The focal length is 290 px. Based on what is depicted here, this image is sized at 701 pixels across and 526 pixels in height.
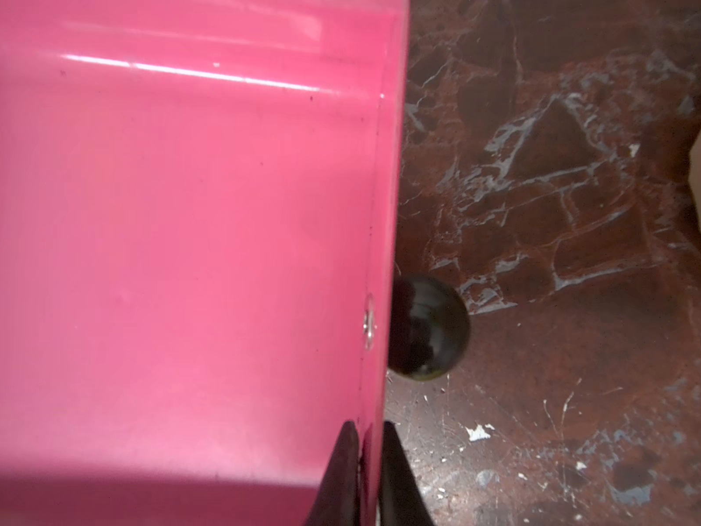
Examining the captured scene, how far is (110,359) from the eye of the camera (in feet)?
0.429

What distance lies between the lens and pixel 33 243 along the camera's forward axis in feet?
0.442

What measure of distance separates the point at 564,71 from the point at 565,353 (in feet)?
0.481

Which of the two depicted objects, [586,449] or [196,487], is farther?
[586,449]

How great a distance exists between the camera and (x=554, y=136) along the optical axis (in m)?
0.160

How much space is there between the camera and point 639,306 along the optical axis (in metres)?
0.145

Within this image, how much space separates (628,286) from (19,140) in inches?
11.70

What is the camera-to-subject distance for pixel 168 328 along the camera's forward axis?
0.131 meters

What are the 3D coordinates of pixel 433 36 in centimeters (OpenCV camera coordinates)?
(5.3, -13.2, 18.3)

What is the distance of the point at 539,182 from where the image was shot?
16.2cm

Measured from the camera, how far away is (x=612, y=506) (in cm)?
14.5

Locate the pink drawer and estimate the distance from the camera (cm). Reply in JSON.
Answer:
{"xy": [160, 228], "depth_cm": 13.4}

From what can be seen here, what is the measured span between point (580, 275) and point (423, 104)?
0.130m

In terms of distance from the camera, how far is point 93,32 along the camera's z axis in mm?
132

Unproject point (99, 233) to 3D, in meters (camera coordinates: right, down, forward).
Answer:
(-0.109, -0.012, 0.135)

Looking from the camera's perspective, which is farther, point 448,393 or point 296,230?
point 448,393

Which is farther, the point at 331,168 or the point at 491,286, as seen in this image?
the point at 491,286

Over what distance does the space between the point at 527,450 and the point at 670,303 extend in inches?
4.04
